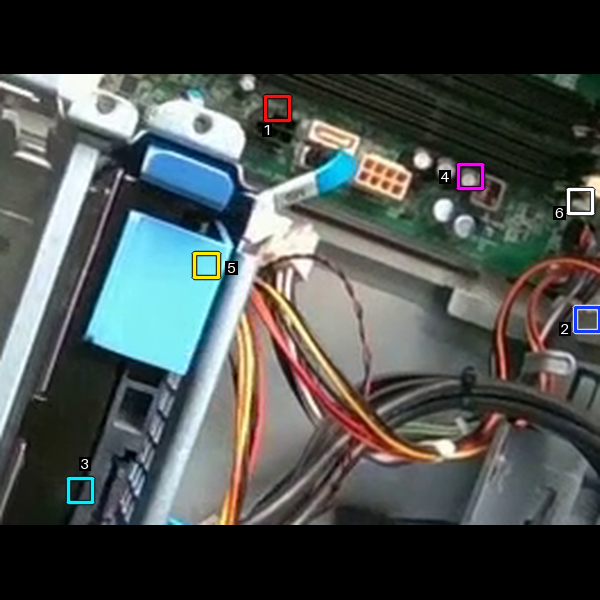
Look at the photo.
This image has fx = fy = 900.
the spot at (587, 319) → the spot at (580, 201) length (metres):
0.045
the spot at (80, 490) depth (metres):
0.169
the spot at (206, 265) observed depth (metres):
0.168
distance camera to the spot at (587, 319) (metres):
0.331
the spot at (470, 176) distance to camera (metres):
0.321
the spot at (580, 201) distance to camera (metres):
0.345
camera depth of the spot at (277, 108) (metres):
0.304
